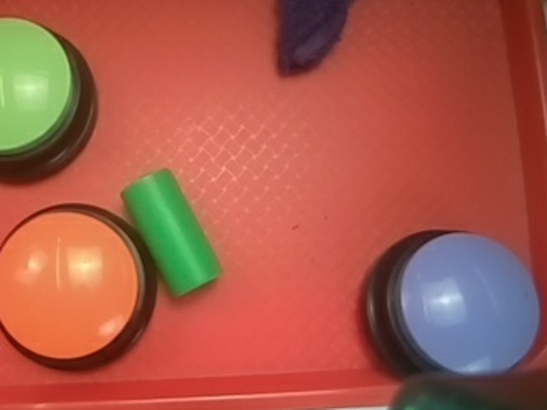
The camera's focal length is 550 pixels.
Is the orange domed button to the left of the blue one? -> Yes, it is
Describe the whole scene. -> A red plastic tray with a textured surface holds three domed buttons with black bases: light green and orange on the left, and blue at the lower right. A green cylinder lies next to the orange button. A fuzzy dark purple item pokes in at the top edge, and a blurry dark green shape shows at the bottom right.
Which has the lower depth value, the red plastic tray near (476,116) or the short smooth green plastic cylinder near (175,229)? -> the short smooth green plastic cylinder
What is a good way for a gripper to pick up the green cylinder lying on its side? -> Pinch across its curved sides
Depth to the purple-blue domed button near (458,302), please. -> 27.3 cm
